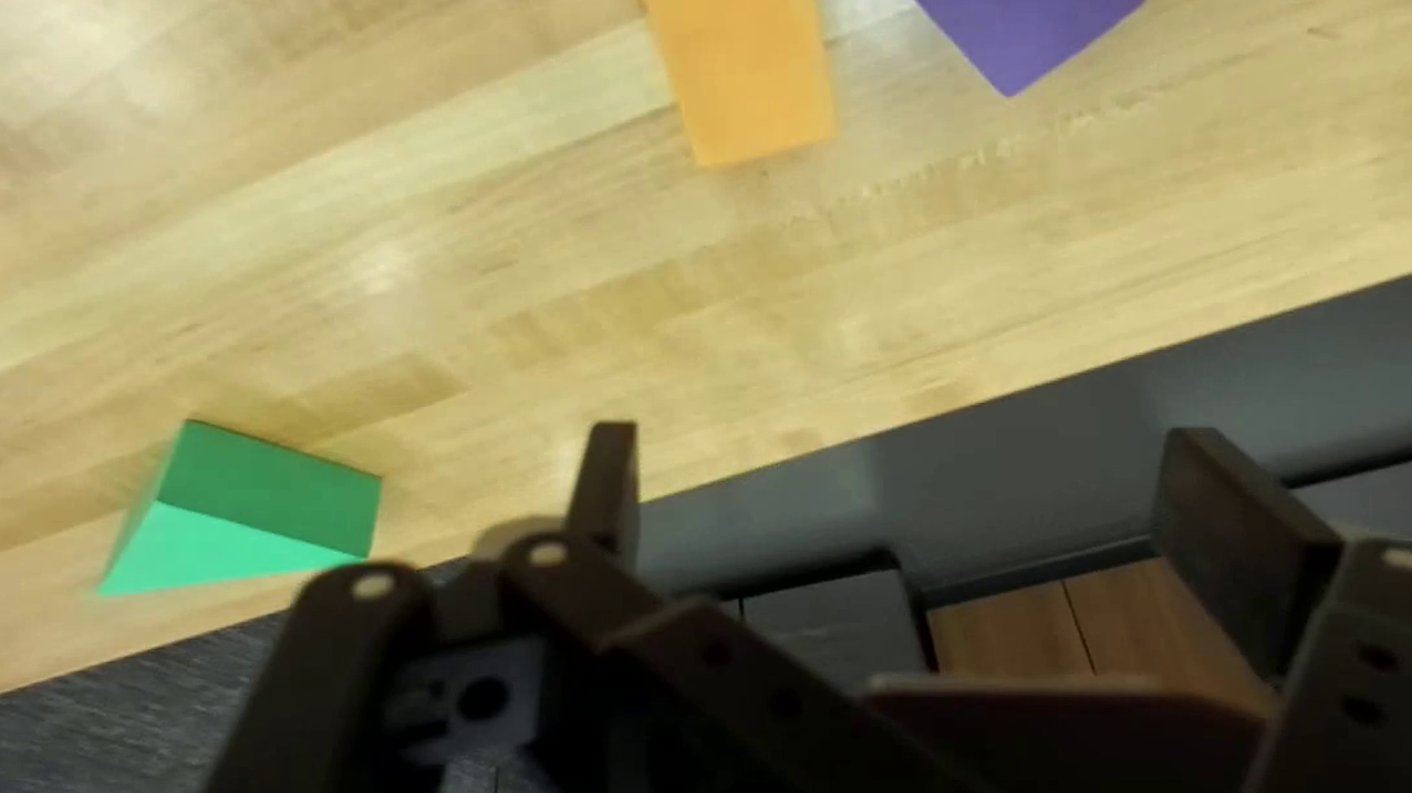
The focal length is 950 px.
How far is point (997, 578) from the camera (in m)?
2.422
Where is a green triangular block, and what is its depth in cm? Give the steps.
Position in the image: (256, 508)
Opposite edges: (225, 431), (244, 577)
Size in the image = sqrt((244 - 225)^2 + (577 - 431)^2) = 147 px
True size: about 5.5 cm
Distance = focal length * true size / size in the image = 950 * 5.5 / 147 = 35.5 cm
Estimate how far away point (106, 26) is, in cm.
23.5
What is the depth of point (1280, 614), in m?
0.126
